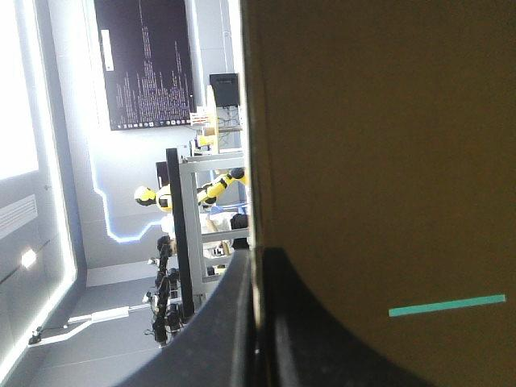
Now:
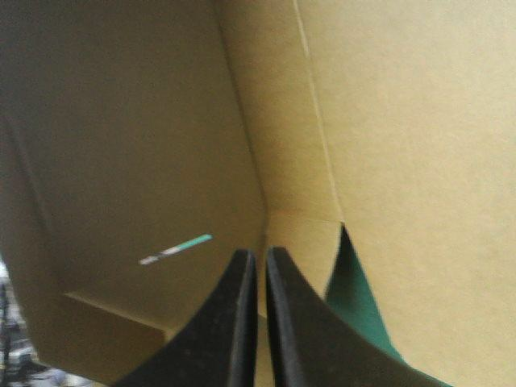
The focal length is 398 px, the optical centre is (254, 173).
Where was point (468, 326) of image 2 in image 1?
out of view
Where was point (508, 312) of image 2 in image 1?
out of view
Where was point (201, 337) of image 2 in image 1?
on the gripper
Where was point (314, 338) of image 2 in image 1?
on the gripper
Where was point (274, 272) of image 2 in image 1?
on the gripper
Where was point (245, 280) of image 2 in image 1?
on the gripper
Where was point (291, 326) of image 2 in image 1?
on the gripper
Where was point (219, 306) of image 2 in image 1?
on the gripper
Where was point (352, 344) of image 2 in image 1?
on the gripper
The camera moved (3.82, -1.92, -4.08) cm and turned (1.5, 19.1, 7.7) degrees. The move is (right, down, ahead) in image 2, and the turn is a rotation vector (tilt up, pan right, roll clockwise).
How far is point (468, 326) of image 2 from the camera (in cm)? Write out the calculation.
In image 1: out of view, so can't triangulate
Estimated depth: about 22.7 cm
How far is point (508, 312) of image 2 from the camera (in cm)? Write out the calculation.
In image 1: out of view, so can't triangulate
Estimated depth: about 20.6 cm
